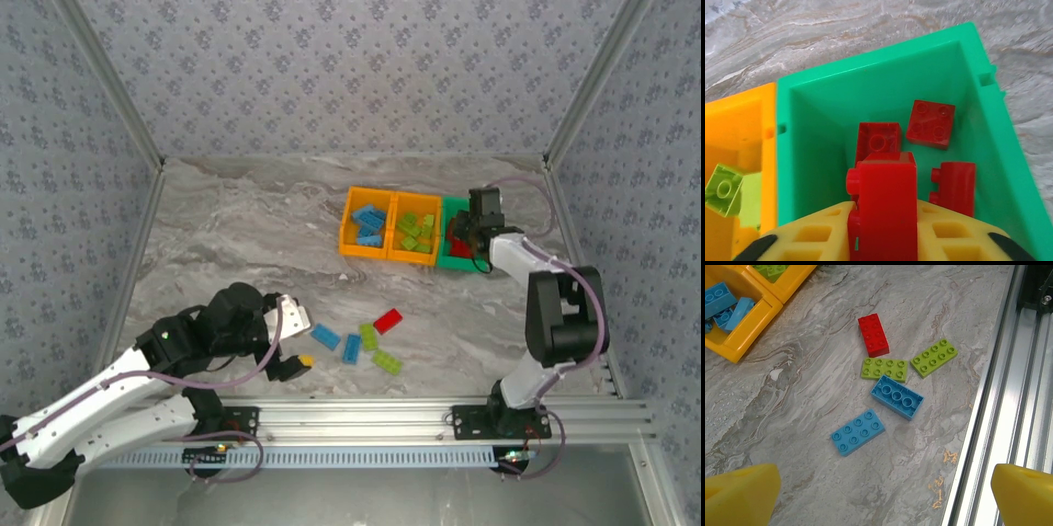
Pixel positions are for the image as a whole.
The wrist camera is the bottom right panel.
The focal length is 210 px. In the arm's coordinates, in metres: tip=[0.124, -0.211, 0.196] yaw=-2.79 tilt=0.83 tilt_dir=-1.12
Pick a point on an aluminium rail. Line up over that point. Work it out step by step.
Aluminium rail: pixel (1026, 374)
Spot straight below the gripper: (901, 478)
Offset right in the picture ≈ 0.179 m
Offset up in the picture ≈ 0.136 m
Picture right, in the arm's axes = (cos(yaw), sin(yaw)) = (cos(-2.79), sin(-2.79)) = (-0.939, -0.344)
Picture up, in the arm's axes = (-sin(yaw), cos(yaw)) = (0.344, -0.939)
Move = offset right · picture right + offset up · picture up = 0.179 · (-0.939, -0.344) + 0.136 · (0.344, -0.939) = (-0.121, -0.189) m
Goal = tip + move = (0.124, -0.211) + (-0.121, -0.189) = (0.003, -0.400) m
Length of the move = √((-0.121)² + (-0.189)²) = 0.224 m
Lined up before moving (within 0.02 m)? 0.224 ≥ 0.02, so no
